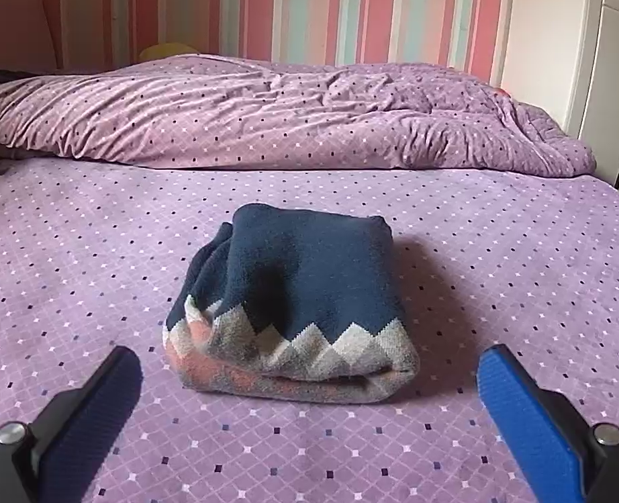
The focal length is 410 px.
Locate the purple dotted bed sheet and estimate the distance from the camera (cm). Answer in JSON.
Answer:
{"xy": [307, 490], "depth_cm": 34.2}

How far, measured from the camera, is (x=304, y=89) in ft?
3.53

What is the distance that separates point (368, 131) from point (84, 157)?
29.45 inches

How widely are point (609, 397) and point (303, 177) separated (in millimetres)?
752

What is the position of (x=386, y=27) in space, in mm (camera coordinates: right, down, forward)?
(353, -1012, 1669)

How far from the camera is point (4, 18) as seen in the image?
1.20 metres

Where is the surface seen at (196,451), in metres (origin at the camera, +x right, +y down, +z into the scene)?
(-0.111, 0.200, 0.368)

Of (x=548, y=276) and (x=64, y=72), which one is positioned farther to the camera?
(x=64, y=72)

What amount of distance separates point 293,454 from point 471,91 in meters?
1.20

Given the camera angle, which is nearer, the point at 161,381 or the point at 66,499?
the point at 66,499

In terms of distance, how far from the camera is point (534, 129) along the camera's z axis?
1159 mm

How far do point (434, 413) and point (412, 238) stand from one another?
384 millimetres

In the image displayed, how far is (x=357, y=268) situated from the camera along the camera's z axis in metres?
0.49

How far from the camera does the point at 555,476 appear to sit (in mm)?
69

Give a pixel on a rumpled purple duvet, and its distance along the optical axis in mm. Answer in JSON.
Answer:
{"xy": [240, 114], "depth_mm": 956}

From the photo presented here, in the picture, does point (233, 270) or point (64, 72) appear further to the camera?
point (64, 72)

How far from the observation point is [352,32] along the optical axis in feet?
5.52

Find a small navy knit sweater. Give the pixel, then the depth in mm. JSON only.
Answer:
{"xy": [294, 305], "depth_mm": 462}

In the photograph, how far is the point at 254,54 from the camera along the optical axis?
5.659 feet

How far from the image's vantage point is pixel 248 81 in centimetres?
105.0
